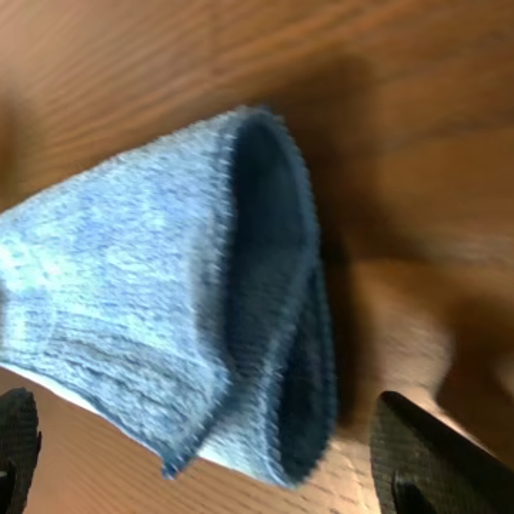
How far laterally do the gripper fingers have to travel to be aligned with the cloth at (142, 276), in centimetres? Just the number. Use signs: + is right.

-1.8

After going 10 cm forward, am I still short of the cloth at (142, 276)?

nope

